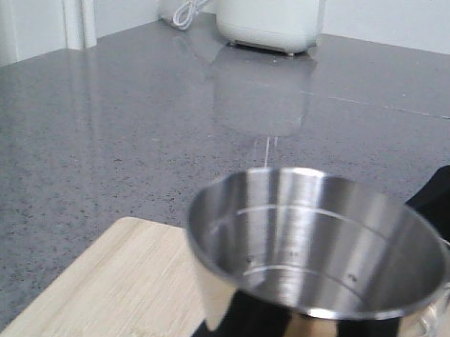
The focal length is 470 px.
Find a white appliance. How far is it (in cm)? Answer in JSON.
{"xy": [272, 19], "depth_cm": 87.1}
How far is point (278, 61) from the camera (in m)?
0.89
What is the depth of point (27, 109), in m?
0.52
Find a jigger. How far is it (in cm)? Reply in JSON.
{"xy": [314, 276], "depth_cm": 10.8}
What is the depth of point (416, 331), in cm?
25.7
